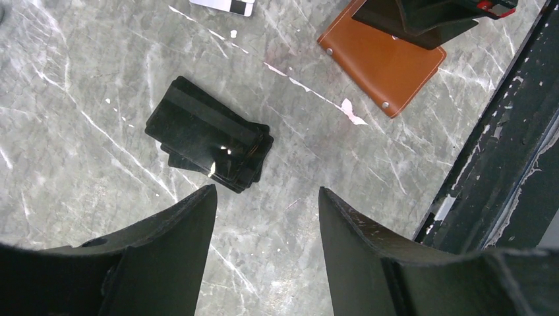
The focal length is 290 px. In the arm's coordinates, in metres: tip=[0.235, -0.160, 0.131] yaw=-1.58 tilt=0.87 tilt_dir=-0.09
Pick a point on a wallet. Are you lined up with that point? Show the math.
Wallet: pixel (391, 67)
Where the gripper would land if lowered vertically: (261, 175)
Error right in the picture ≈ 0.120 m
Error up in the picture ≈ 0.102 m
Picture right, in the arm's axes = (cos(yaw), sin(yaw)) = (cos(-1.58), sin(-1.58)) = (-0.009, -1.000)
Picture up, in the arm's axes = (-sin(yaw), cos(yaw)) = (1.000, -0.009)
Move = error right × picture right + error up × picture up = 0.120 × (-0.009, -1.000) + 0.102 × (1.000, -0.009) = (0.101, -0.121) m
Goal = tip + move = (0.235, -0.160) + (0.101, -0.121) = (0.336, -0.281) m
Length of the move = √(0.101² + (-0.121)²) = 0.158 m
Lined up (within 0.02 m)? 0.158 ≥ 0.02, so no
